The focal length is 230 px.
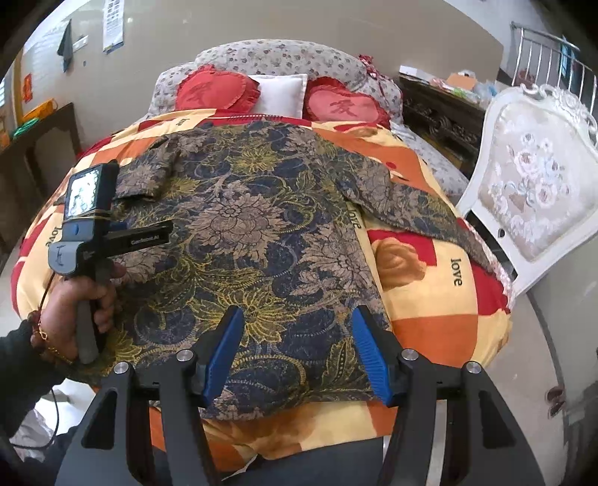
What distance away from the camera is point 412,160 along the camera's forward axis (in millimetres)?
581

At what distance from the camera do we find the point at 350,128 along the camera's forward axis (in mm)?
668

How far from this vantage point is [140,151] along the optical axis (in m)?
0.43

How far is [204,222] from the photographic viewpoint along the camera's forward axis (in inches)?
12.72

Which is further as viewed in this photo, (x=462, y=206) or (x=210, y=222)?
(x=462, y=206)

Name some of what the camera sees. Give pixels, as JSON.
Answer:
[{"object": "white carved chair", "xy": [535, 187]}]

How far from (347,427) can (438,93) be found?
1.43 m

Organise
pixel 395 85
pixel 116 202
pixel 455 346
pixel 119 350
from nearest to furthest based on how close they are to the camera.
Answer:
pixel 119 350 < pixel 455 346 < pixel 116 202 < pixel 395 85

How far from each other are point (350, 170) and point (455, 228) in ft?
0.85

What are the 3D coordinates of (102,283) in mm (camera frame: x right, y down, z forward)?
(-205, 34, 173)

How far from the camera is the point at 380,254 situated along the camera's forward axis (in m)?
0.38

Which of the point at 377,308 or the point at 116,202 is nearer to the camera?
the point at 377,308

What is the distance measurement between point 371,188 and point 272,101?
2.244 ft

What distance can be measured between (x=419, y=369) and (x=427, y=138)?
55.34 inches

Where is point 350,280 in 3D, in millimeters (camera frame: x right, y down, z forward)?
(63, 37, 279)

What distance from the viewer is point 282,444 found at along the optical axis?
18.1cm

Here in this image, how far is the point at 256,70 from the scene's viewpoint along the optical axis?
847 mm

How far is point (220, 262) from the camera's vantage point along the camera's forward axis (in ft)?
0.92
